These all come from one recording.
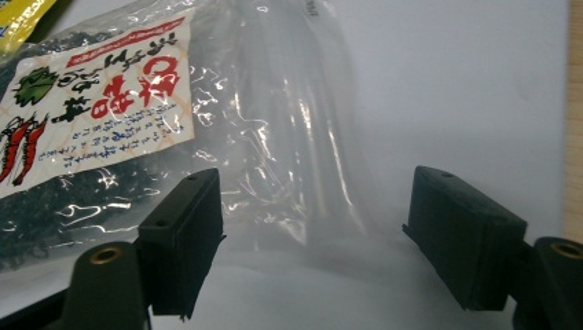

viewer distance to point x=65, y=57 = 16 centimeters.
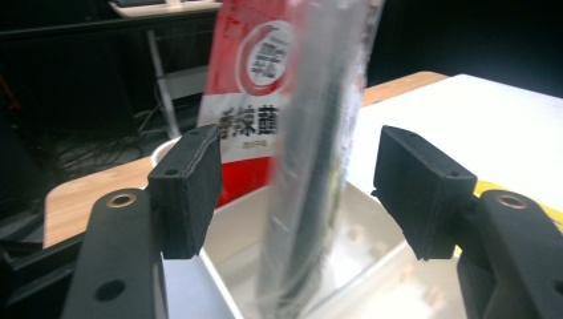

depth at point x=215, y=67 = 18 centimeters.
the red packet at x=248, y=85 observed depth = 22 centimeters.
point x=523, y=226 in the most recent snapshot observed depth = 6 centimeters.
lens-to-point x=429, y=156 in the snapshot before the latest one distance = 12 centimeters.
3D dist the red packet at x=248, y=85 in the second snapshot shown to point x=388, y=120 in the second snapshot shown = 31 centimeters.
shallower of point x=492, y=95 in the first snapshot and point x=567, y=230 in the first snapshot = Point x=567, y=230 in the first snapshot.
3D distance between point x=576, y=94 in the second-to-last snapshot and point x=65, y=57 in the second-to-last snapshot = 24 centimeters.
